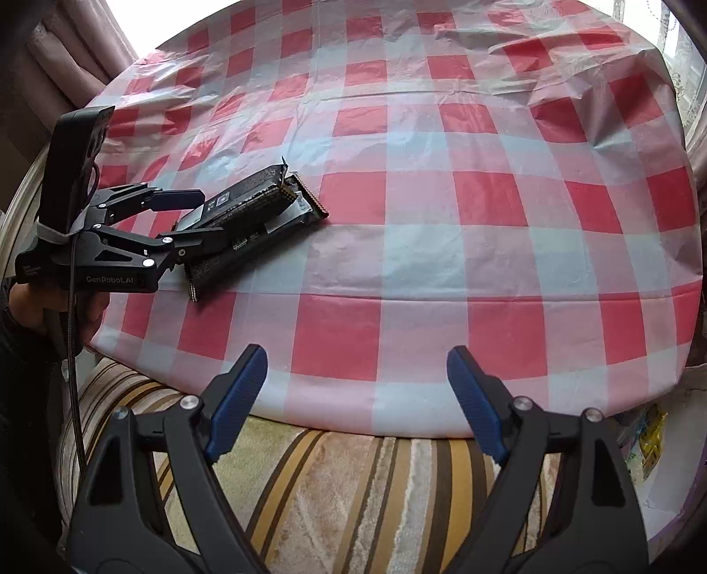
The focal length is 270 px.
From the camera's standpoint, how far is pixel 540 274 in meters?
0.161

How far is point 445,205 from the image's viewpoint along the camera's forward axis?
0.195 meters

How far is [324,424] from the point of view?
0.483ft

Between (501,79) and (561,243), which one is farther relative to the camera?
(501,79)

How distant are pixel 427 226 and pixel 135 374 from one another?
0.289 metres

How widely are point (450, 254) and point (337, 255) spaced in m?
0.079

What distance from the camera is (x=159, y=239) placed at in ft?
0.463

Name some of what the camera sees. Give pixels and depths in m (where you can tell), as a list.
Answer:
- checked tablecloth (442,220): 0.190 m
- striped brown-and-beige cushion (353,485): 0.101 m
- yellow bag (649,437)

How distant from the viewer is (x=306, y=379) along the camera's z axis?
0.532ft

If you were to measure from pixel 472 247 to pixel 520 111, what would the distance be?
0.199 meters

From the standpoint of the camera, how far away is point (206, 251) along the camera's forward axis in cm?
17.9

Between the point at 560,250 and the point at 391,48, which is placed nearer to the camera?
the point at 560,250

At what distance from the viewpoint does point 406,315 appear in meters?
0.169

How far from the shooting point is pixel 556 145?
201 mm

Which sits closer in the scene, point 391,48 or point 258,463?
point 258,463

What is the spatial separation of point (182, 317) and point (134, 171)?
1.136 feet

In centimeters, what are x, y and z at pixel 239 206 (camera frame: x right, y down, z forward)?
(-9.1, -5.3, 19.2)

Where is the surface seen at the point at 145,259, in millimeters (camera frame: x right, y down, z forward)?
(-122, -9, 121)
